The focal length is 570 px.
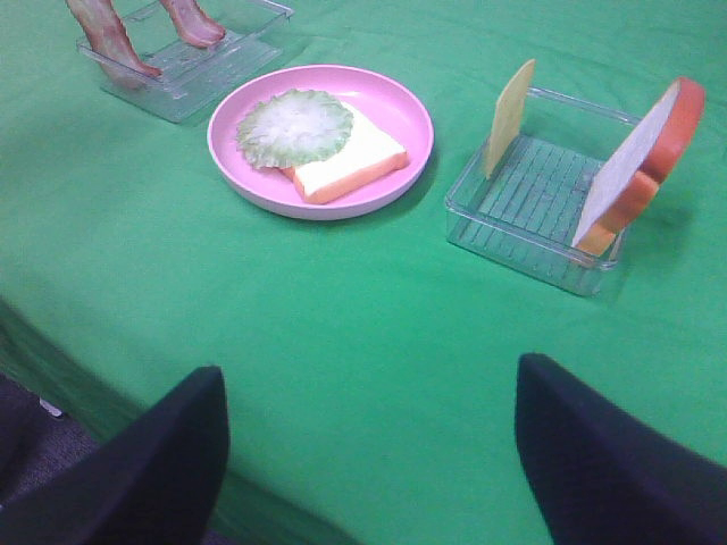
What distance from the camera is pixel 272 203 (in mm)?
462

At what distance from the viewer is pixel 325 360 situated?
39.6cm

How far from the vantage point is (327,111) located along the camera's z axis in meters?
0.55

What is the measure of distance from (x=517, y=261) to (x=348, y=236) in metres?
0.14

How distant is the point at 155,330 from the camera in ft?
1.35

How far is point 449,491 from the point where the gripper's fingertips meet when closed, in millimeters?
253

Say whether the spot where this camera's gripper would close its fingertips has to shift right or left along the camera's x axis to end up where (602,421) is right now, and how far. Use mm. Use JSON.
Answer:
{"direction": "right", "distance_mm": 37}

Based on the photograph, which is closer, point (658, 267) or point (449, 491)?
point (449, 491)

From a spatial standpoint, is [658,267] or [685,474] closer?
[685,474]

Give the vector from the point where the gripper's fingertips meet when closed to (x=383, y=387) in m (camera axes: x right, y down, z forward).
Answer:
(0.013, 0.061, 0.263)

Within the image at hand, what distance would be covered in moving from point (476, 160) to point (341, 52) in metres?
0.26

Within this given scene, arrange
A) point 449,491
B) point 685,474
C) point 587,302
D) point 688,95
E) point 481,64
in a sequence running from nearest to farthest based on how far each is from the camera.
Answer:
point 685,474, point 449,491, point 688,95, point 587,302, point 481,64

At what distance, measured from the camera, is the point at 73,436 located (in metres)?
1.10

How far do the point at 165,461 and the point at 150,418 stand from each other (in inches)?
0.40

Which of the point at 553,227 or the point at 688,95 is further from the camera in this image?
the point at 553,227

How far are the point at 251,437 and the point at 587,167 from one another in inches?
15.31

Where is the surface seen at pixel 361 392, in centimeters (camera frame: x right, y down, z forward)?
(-0.1, 9.5, 38.1)

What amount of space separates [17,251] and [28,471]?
0.81 metres

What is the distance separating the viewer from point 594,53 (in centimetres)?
67.3

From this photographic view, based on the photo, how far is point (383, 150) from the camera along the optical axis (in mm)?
514

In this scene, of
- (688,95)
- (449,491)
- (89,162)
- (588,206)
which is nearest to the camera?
(449,491)

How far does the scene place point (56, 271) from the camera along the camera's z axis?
445 mm

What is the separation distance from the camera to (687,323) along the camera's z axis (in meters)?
0.42

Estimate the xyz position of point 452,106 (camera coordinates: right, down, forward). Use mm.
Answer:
(94, -153, 599)

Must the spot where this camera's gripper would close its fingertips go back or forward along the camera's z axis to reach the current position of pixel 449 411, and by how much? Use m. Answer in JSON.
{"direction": "forward", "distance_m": 0.254}

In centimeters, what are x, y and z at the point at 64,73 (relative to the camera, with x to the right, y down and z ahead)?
(-32.2, -19.2, 61.7)

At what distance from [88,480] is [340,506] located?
0.29 metres
